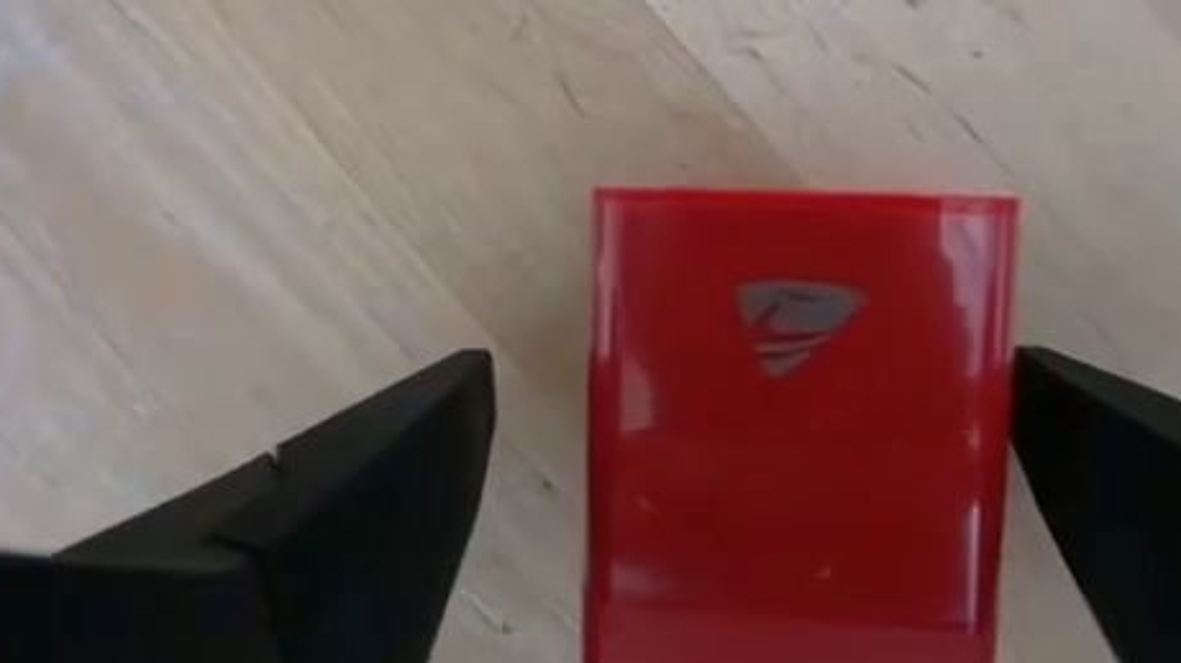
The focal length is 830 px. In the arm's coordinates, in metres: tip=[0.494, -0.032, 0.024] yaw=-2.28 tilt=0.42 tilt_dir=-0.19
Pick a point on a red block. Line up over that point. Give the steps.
Red block: at (800, 426)
Going straight down, the gripper lands at: (749, 378)
Error right in the picture: about 0.008 m
Error up in the picture: about -0.001 m
Picture right, in the arm's axes = (cos(yaw), sin(yaw)) = (cos(-2.28), sin(-2.28)) = (-0.651, -0.759)
Picture up, in the arm's axes = (-sin(yaw), cos(yaw)) = (0.759, -0.651)
Move = error right * picture right + error up * picture up = 0.008 * (-0.651, -0.759) + (-0.001) * (0.759, -0.651) = (-0.006, -0.005) m
Target = tip + move = (0.494, -0.032) + (-0.006, -0.005) = (0.488, -0.037) m
Distance to move = sqrt((-0.006)^2 + (-0.005)^2) = 0.008 m
Lined up before the move (within 0.02 m)? 0.008 < 0.02, so yes
